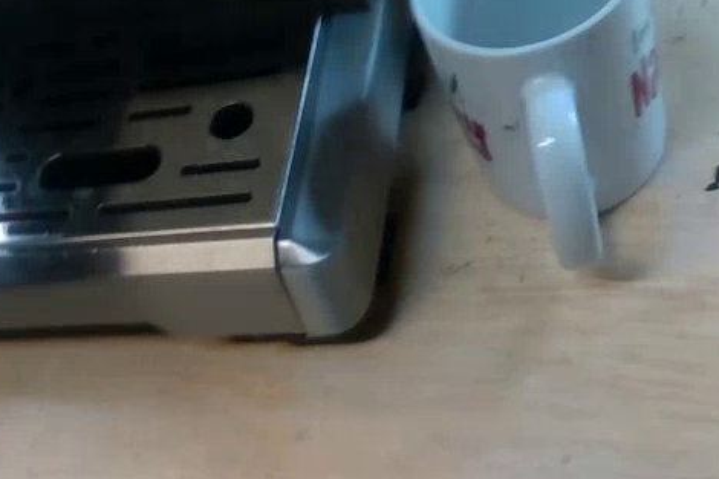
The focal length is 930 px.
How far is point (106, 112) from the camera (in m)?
0.399
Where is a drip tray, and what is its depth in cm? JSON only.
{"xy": [144, 193], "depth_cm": 36.9}
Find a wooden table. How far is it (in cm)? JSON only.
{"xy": [511, 409], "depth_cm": 34.9}
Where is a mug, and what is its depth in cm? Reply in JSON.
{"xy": [551, 81], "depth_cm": 30.8}
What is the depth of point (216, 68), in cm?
39.4
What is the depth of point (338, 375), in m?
0.375
